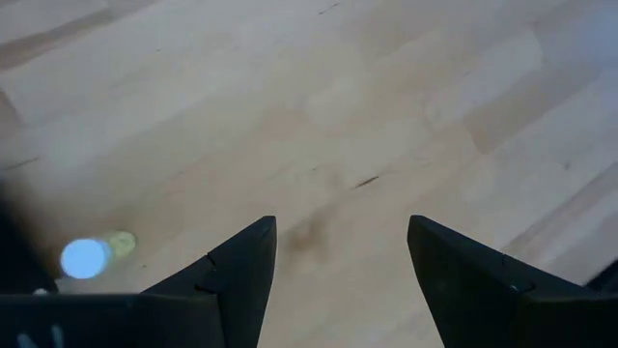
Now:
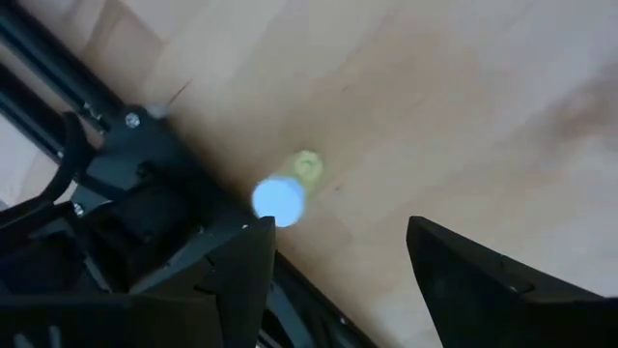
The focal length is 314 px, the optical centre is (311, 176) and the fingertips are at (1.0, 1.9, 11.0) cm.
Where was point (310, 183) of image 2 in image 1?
[119, 256]
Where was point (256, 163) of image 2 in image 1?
[76, 233]
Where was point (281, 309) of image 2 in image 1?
out of view
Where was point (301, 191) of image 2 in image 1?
[108, 252]
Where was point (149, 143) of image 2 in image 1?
out of view
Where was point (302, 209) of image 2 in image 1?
[102, 269]
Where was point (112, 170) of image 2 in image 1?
out of view
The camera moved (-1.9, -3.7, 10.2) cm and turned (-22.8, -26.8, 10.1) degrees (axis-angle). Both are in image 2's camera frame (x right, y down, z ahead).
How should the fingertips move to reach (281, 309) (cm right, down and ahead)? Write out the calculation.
Same point in image 1: out of view, so can't triangulate
Depth ~ 23.4 cm
Right of the camera = (x - centre x) * depth / focal length = (281 - 311) * 23.4 / 314 = -2.2 cm
Down from the camera = (y - centre y) * depth / focal length = (309 - 176) * 23.4 / 314 = 9.9 cm
From the fingertips = (right, down, depth) - fingertips = (-2.2, 9.9, 23.4) - (1.0, 1.9, 11.0) = (-3.2, 8.0, 12.4) cm
Would the fingertips close on that exact spot? no
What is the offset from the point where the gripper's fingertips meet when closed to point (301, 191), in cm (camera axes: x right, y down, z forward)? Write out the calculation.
Same point in image 1: (108, 252)
Lens distortion: small
Corrected for the turn = (108, 252) rotated by (22.8, 26.8, -10.1) degrees = (284, 139)
Shift in y = 139 - 191 = -52 px
Pixels from centre = 139 - 176 = -37 px
Depth = (focal length * move down - pixels from centre * move ahead) / shift = (314 * (-3.7) - (-37) * 10.2) / (-52) = (-1161.8 - (-377.4)) / (-52) = -784.4 / (-52) = 15.1 cm
Right of the camera = (x - centre x) * depth / focal length = (301 - 311) * 15.1 / 314 = -0.5 cm
Down from the camera = (y - centre y) * depth / focal length = (191 - 176) * 15.1 / 314 = 0.7 cm
From the fingertips = (right, down, depth) - fingertips = (-0.5, 0.7, 15.1) - (1.0, 1.9, 11.0) = (-1.5, -1.2, 4.1) cm
Would the fingertips close on that exact spot? no
